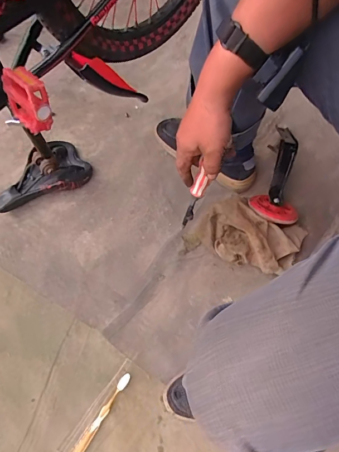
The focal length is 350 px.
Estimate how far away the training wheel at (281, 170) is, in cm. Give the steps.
Edges: (276, 126), (275, 224)
Real span ≈ 22.1 cm
Span in pixels = sqrt((276 - 275)^2 + (224 - 126)^2) = 98 px
Distance from the camera = focal length * real span / span in pixels = 350 * 22.1 / 98 = 78.9 cm
